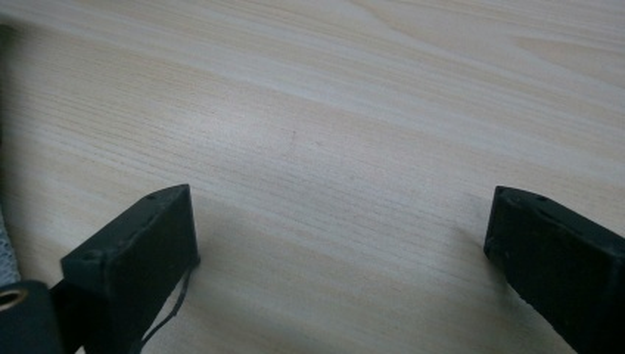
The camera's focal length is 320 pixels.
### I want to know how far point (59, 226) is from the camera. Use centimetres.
~10.2cm

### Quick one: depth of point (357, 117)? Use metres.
~0.123m

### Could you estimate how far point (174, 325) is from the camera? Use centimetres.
~8.8cm

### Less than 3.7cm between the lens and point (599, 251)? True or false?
false

